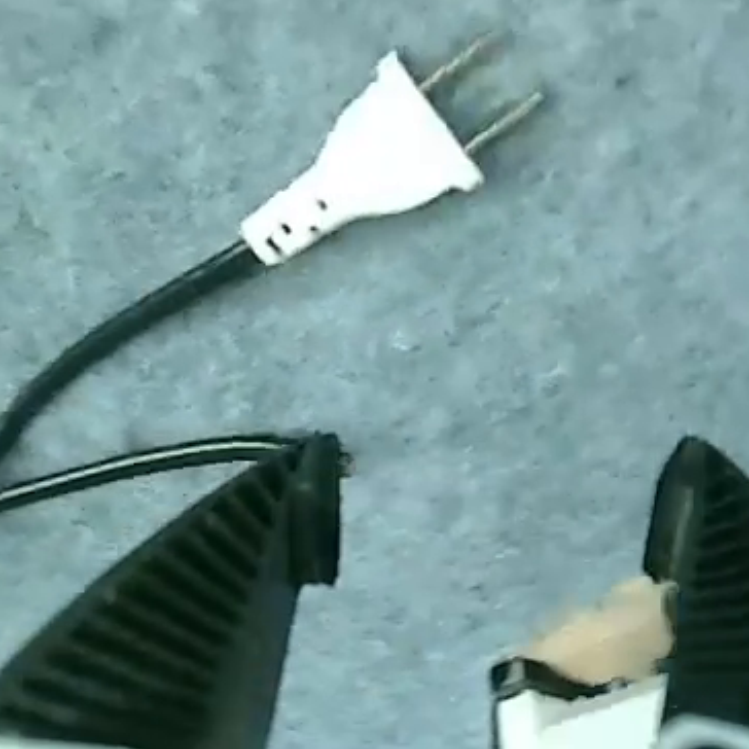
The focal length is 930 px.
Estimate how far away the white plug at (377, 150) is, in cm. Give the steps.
Physical span: about 2.1 cm
Opposite edges: (338, 117), (433, 198)
Span in pixels = sqrt((433 - 338)^2 + (198 - 117)^2) = 125 px
Depth = focal length * physical span / span in pixels = 930 * 2.1 / 125 = 15.6 cm
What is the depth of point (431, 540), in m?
0.207
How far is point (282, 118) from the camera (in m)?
0.154
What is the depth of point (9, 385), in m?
0.177
